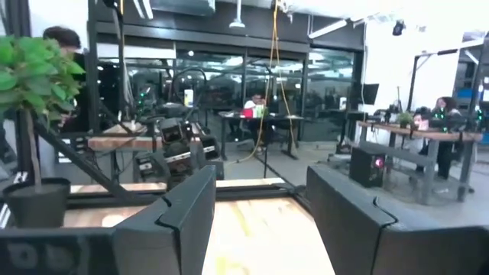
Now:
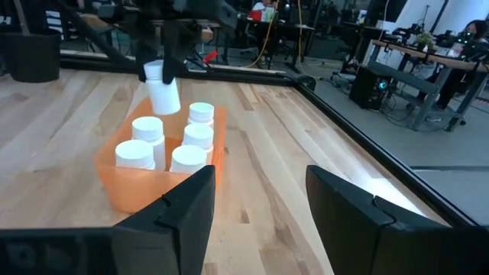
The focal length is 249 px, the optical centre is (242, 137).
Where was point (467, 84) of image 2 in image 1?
[459, 152]
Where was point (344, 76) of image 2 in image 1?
[340, 156]
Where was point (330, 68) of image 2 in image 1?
[325, 150]
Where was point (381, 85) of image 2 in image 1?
[377, 162]
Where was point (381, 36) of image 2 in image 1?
[365, 118]
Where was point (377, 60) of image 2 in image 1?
[367, 139]
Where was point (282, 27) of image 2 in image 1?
[273, 120]
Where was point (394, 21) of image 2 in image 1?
[372, 103]
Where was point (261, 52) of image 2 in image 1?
[257, 143]
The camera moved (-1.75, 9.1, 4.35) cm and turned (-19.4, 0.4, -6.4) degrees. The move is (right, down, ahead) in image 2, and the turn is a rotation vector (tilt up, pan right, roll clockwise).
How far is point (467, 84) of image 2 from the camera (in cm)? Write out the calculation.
In image 1: (459, 152)
Lens distortion: small
Corrected for the turn = (459, 152) rotated by (19.4, -0.4, 6.4) degrees = (462, 91)
Parallax in y = 91 - 84 = 7 px, too small to triangulate
Estimated depth: about 267.8 cm
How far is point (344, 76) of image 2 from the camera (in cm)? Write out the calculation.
In image 1: (340, 156)
Lens distortion: small
Corrected for the turn = (340, 156) rotated by (19.4, -0.4, 6.4) degrees = (342, 82)
Parallax in y = 82 - 76 = 6 px, too small to triangulate
Estimated depth: about 371.3 cm
